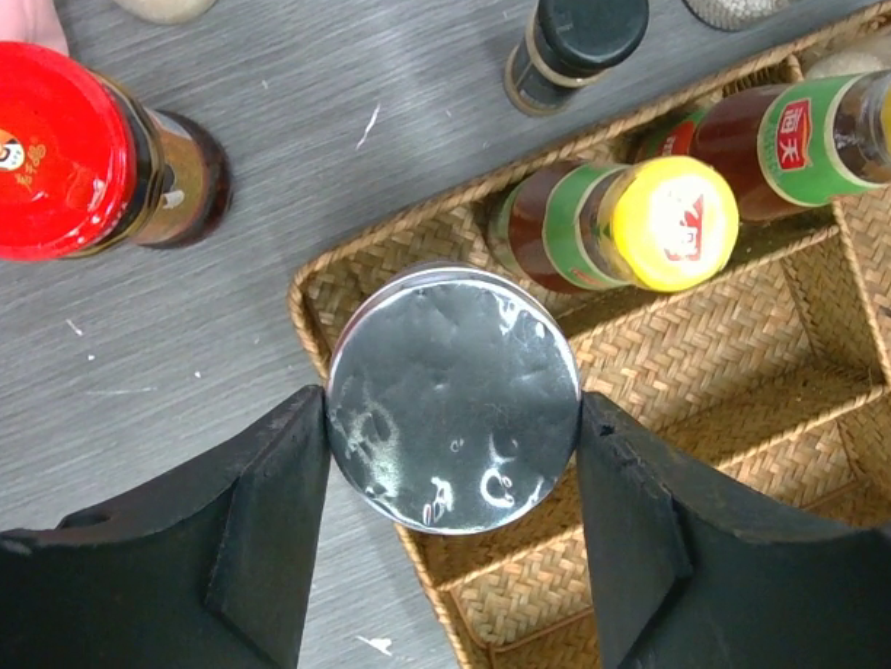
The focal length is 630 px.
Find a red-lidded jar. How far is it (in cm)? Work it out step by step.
Location: (58, 172)
Edges: (14, 260), (106, 79)
Size in the image = √((106 - 14)² + (260 - 79)²) = 203 px
True size ≈ 6.3 cm
Depth = focal length · true size / size in the image = 630 · 6.3 / 203 = 19.6 cm
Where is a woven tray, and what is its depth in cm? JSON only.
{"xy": [856, 370], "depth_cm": 32.9}
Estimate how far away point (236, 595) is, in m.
0.083
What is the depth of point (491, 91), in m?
0.329
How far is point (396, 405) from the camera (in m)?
0.129
